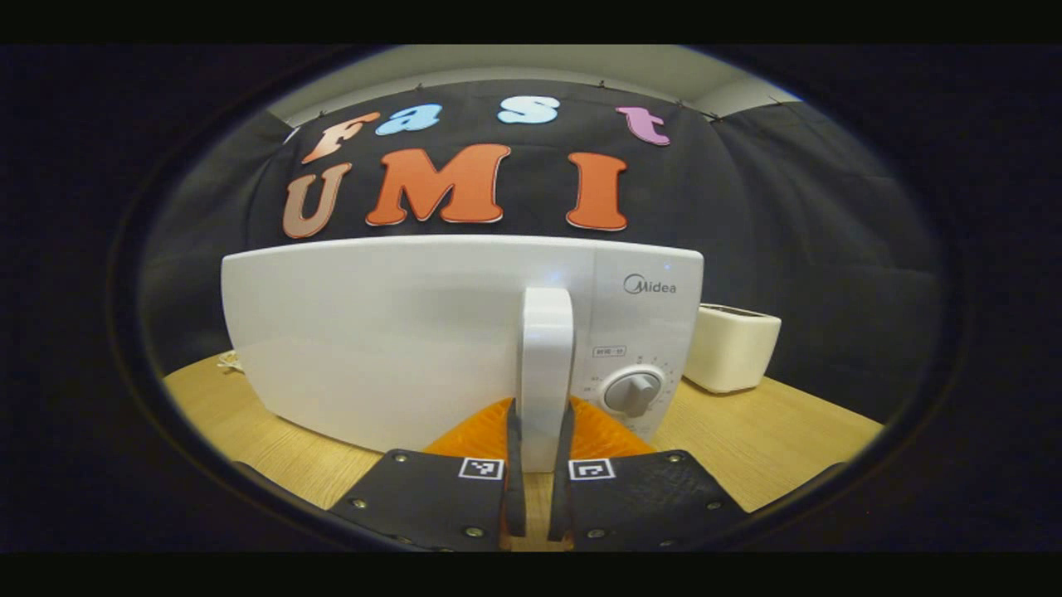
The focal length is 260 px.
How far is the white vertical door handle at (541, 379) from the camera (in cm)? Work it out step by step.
Actual size: about 2.4 cm
Endpoints: (518, 378), (570, 382)
Size in pixels = sqrt((570 - 518)^2 + (382 - 378)^2) = 52 px
Distance from the camera = focal length * actual size / size in pixels = 260 * 2.4 / 52 = 12.0 cm
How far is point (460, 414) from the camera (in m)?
0.153
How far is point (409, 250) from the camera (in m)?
0.126
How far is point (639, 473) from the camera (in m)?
0.067
